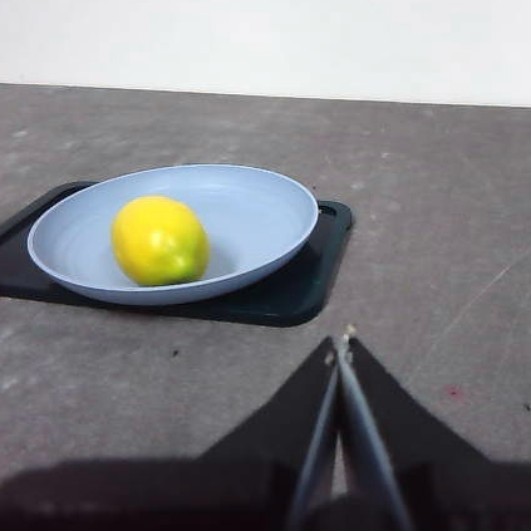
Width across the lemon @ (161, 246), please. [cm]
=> The lemon @ (161, 246): about 5.8 cm.
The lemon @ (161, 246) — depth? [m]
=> It's 0.343 m away.
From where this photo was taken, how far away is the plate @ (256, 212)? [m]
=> Its depth is about 0.456 m.
